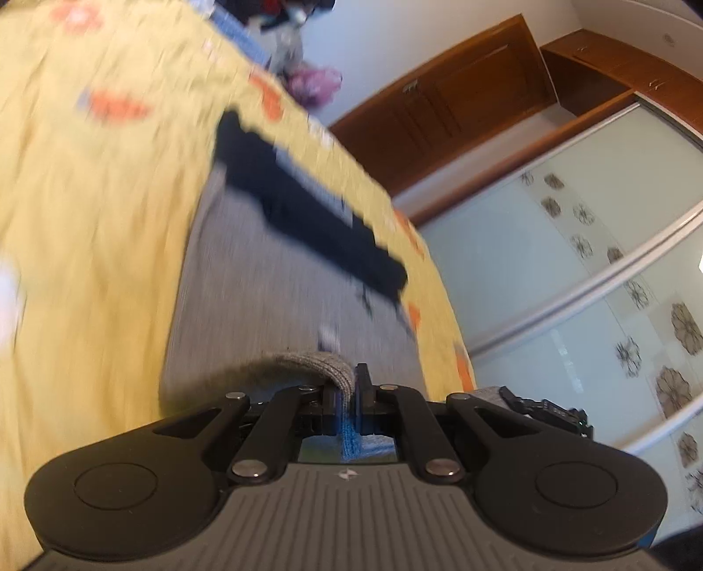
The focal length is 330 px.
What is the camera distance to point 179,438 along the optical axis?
0.213 ft

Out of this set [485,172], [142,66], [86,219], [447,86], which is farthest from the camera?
[447,86]

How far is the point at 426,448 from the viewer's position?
0.218 ft

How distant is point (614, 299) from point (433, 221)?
1.03 meters

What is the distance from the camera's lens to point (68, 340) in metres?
0.13

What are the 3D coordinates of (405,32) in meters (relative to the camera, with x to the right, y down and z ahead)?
(0.421, -1.847, 1.771)

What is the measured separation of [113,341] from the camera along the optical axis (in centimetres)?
16.0

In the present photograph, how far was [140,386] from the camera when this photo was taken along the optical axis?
0.16m

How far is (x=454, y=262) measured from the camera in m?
1.50

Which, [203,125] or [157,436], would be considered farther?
[203,125]

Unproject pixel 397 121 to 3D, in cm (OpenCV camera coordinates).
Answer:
(40.7, -134.0, 231.9)

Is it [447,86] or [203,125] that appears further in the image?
[447,86]

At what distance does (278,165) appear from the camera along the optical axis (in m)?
0.45

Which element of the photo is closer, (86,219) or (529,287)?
(86,219)

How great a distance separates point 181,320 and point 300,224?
22.8cm

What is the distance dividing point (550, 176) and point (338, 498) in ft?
5.64

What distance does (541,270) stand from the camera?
1.17 meters

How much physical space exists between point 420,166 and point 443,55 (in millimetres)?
1015

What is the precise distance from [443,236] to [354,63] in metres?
1.47

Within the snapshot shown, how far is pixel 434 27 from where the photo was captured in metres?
1.73

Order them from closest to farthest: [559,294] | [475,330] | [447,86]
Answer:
[559,294] < [475,330] < [447,86]

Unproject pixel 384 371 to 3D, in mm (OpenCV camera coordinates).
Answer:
(51, 106, 427)

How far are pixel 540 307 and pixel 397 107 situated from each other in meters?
1.89
